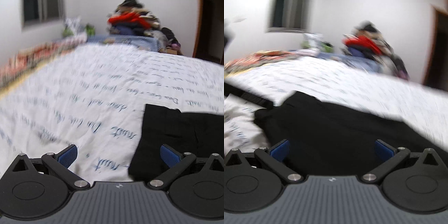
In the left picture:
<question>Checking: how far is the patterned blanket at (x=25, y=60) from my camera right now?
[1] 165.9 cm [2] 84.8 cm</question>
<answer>[2]</answer>
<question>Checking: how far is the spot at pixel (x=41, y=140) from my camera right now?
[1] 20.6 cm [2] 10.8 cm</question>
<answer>[1]</answer>
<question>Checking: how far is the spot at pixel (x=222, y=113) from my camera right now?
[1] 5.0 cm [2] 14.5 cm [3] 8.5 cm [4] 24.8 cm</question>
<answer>[4]</answer>
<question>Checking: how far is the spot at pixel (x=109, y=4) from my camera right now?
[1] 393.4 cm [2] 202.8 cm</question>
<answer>[2]</answer>
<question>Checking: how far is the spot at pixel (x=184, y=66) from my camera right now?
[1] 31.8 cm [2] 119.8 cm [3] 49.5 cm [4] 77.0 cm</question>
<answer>[3]</answer>
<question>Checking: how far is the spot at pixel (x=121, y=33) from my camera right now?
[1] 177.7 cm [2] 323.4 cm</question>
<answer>[1]</answer>
